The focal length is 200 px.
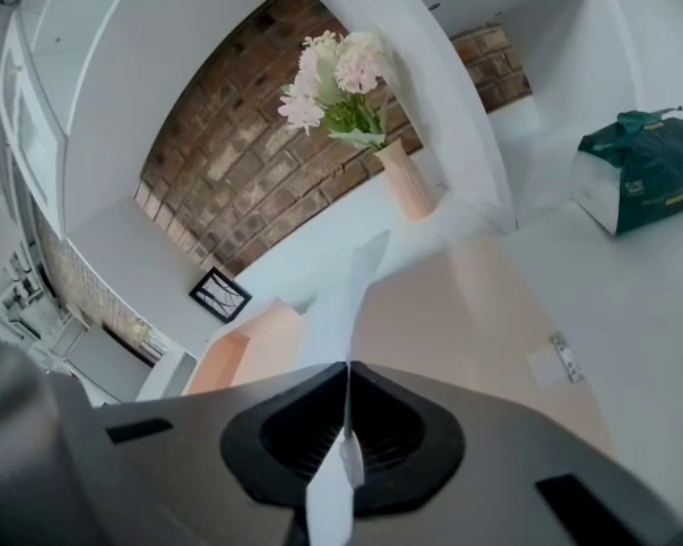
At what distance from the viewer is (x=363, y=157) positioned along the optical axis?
1.365ft

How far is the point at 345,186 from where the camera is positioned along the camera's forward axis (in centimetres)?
46.3

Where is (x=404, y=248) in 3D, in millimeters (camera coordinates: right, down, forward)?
(97, -38, 295)

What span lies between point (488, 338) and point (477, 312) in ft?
0.09

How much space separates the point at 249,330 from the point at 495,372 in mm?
385

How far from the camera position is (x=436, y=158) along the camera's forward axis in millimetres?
295

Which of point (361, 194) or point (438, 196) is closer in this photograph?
point (438, 196)

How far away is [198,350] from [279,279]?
1.011 feet

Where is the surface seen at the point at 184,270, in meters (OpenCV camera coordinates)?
(-0.484, -0.005, 0.530)

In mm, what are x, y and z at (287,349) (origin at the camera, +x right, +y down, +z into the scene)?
(-85, 119, 297)

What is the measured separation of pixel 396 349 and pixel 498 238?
168 mm

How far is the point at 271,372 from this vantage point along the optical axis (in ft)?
0.92

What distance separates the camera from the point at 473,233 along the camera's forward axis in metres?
0.22

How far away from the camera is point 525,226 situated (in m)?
0.17

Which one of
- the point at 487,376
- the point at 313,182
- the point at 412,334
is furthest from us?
the point at 313,182

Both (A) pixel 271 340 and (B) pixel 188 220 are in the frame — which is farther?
(B) pixel 188 220

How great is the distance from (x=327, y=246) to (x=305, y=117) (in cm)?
30.3

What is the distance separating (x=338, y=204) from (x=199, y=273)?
1.637ft

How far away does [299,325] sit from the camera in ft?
1.06

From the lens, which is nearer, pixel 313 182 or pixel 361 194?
pixel 361 194

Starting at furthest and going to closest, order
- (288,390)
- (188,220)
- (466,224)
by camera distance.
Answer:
(188,220) > (466,224) > (288,390)

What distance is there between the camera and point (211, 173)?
0.46 metres

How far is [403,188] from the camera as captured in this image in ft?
0.97
